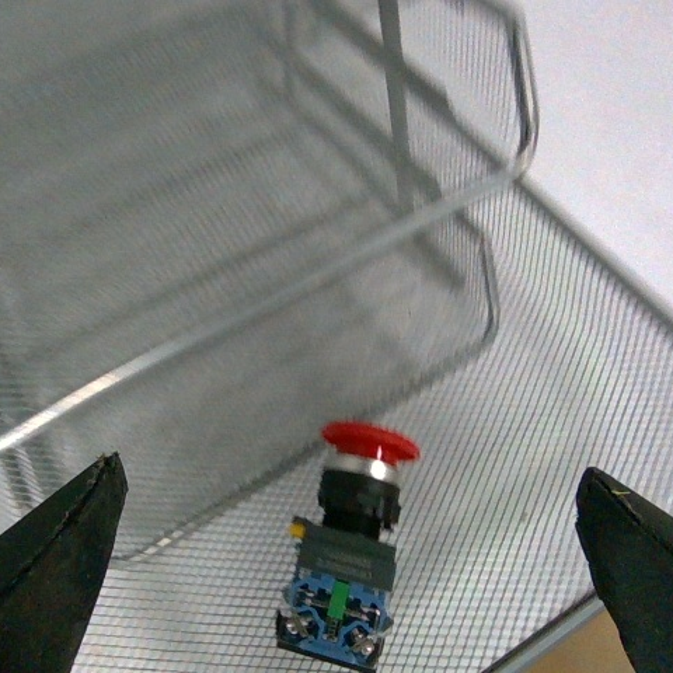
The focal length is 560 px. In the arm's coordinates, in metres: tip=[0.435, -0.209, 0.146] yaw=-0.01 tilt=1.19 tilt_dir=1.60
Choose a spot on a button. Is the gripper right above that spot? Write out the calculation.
Button: at (354, 562)
Where the gripper would land: (335, 617)
Gap right in the picture ≈ 0.008 m
Gap up in the picture ≈ 0.017 m
Picture right, in the arm's axes = (cos(yaw), sin(yaw)) = (cos(-0.01), sin(-0.01)) = (1.000, -0.010)
Picture up, in the arm's axes = (-sin(yaw), cos(yaw)) = (0.010, 1.000)
Move = gap right × picture right + gap up × picture up = 0.008 × (1.000, -0.010) + 0.017 × (0.010, 1.000) = (0.008, 0.017) m
Target = tip + move = (0.435, -0.209) + (0.008, 0.017) = (0.443, -0.192) m
Distance to move = √(0.008² + 0.017²) = 0.019 m
Lined up (within 0.02 m)? 0.019 < 0.02, so yes
